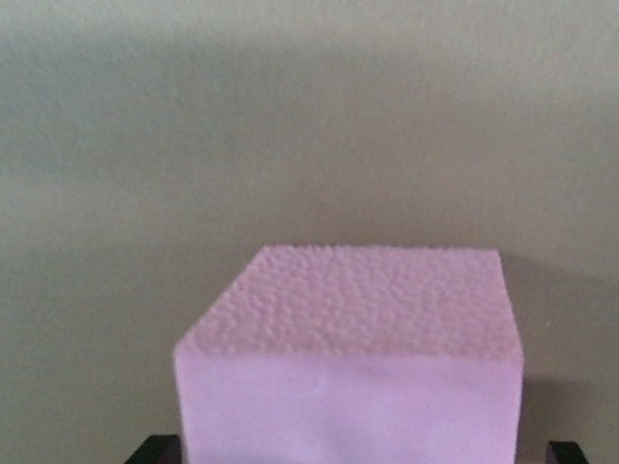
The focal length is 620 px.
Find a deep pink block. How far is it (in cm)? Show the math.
Location: (351, 378)
Edge pixels: (185, 430), (516, 430)
Apparent size = 516 - 185 = 331 px
True size ≈ 5.6 cm
Distance from the camera = focal length * true size / apparent size = 620 * 5.6 / 331 = 10.5 cm
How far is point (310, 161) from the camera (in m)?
0.15
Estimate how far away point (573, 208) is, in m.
0.15
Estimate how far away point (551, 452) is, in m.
0.14
